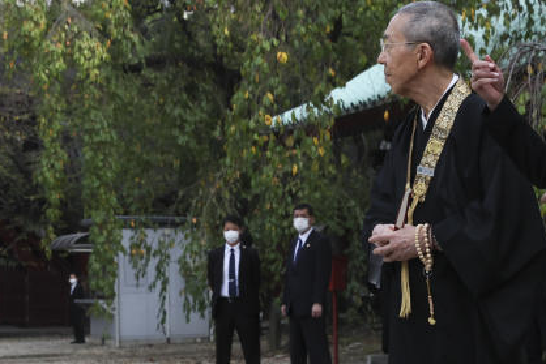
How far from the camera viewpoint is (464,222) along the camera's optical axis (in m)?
3.73

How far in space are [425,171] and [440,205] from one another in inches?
4.6

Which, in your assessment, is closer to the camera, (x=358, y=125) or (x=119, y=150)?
(x=358, y=125)

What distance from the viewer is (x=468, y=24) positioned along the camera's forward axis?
7930mm

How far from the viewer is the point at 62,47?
13.9 meters

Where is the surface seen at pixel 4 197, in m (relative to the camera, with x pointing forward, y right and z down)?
(24.55, -4.80, 0.29)

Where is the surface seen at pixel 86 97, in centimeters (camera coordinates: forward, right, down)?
(1429, -193, -88)

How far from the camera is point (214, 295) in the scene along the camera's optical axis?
1123 cm

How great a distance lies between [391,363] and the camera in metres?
3.84

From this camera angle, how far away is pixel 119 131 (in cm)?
1563

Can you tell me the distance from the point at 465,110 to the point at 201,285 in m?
11.7

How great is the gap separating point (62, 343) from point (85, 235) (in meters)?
1.83

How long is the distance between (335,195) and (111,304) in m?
5.07

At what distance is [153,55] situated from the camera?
15.5m

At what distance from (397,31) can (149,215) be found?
13.3m

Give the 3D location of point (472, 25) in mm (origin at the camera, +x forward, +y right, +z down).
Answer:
(7862, 1146, -900)

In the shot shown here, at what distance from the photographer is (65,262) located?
27626 millimetres

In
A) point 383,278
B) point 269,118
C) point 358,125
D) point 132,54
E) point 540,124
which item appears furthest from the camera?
point 132,54

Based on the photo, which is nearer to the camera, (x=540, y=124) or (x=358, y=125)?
(x=540, y=124)

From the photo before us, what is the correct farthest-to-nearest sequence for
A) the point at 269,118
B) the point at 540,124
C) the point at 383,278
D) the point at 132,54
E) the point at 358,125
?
the point at 132,54 > the point at 358,125 > the point at 269,118 > the point at 540,124 > the point at 383,278

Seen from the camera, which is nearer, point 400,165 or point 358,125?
point 400,165

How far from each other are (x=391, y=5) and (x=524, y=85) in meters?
2.62

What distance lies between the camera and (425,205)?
388cm
